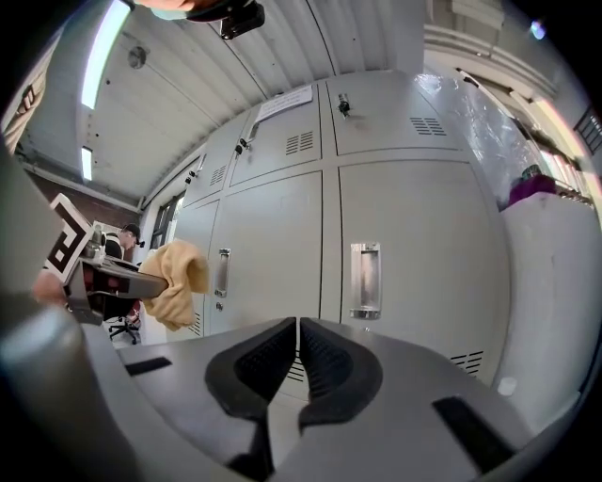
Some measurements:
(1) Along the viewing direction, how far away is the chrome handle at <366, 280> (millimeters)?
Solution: About 186 millimeters.
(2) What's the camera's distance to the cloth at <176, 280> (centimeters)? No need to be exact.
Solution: About 16 centimeters.
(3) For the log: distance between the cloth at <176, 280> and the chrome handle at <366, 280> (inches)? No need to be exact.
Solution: About 10 inches.
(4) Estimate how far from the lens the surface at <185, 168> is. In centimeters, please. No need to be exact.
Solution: About 166 centimeters.
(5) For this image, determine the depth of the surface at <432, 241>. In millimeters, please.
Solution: About 159 millimeters.
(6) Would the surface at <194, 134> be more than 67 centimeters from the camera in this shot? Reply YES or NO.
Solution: YES.
